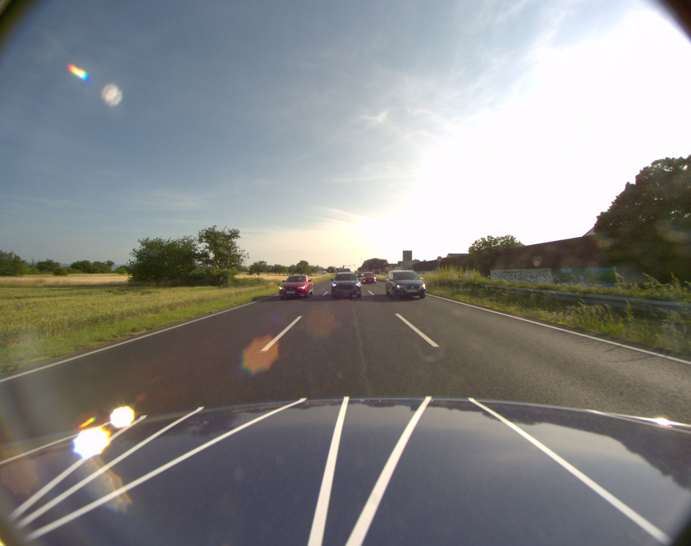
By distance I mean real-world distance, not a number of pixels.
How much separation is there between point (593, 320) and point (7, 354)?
1442 centimetres

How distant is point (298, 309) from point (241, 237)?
29325mm

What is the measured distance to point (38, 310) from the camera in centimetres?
1143

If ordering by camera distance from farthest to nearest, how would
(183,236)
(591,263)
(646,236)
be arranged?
(183,236), (591,263), (646,236)

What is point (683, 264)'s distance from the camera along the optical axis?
22.1 metres

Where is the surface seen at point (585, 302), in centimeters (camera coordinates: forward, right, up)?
(788, 775, -87)

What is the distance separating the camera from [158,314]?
12.3 meters

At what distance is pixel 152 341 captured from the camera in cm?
650

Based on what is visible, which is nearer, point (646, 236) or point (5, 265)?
point (646, 236)

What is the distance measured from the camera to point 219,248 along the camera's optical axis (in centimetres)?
3180

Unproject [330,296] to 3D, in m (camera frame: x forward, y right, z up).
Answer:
(17.50, -1.17, -1.50)

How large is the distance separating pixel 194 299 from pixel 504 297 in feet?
57.7

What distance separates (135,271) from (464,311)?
43.9m

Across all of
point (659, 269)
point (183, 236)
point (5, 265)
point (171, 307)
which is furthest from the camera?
point (5, 265)

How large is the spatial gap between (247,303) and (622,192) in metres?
33.3

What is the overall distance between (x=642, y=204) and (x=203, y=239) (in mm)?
50562

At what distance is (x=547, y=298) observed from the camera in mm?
9121

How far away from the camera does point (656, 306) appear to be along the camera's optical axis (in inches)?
237

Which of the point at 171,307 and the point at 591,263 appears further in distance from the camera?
the point at 591,263

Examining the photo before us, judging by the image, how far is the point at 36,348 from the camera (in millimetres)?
6154

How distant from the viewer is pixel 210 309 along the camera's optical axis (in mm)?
11559

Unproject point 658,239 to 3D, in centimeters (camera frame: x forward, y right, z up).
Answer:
(1942, 2494, 293)

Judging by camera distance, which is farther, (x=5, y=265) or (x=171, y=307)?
(x=5, y=265)
